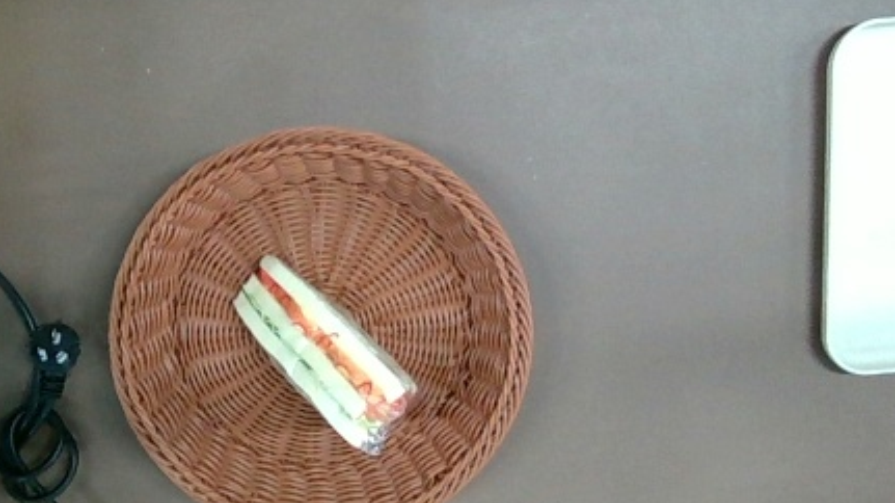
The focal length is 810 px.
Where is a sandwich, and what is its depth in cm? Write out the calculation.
Location: (322, 354)
Edges: (293, 383), (353, 322)
Size in the image = sqrt((353 - 293)**2 + (383 - 322)**2) = 86 px
Real size ~ 5.5 cm
Depth = focal length * real size / size in the image = 810 * 5.5 / 86 = 51.8 cm
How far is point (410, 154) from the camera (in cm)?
53.4
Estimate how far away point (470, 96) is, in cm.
58.7
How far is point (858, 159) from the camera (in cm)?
59.5
